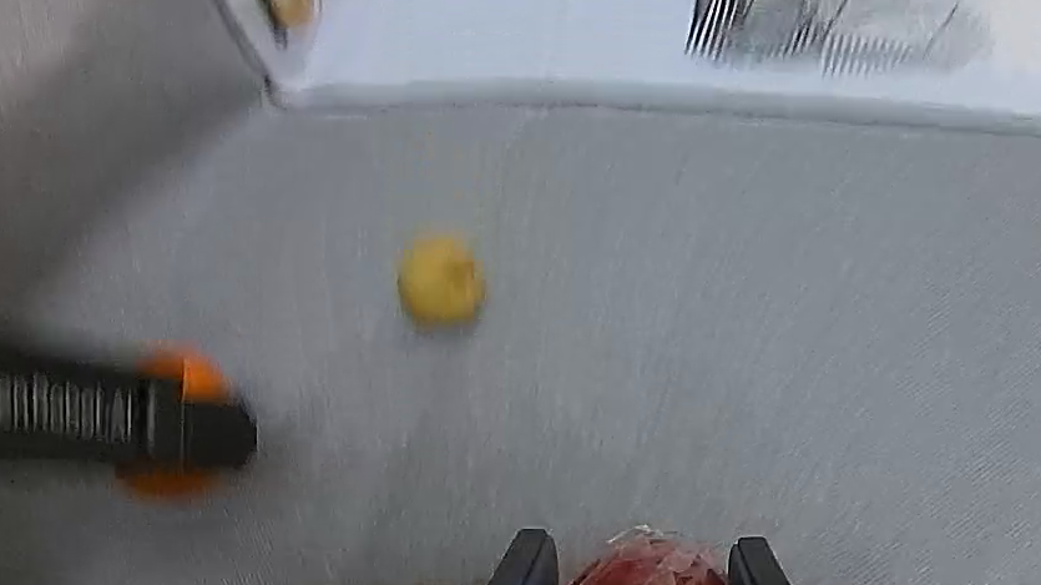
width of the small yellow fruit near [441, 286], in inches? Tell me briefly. That'd be about 1.0 inches.
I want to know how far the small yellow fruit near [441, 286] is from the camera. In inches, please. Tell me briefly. Looks like 10.8 inches.
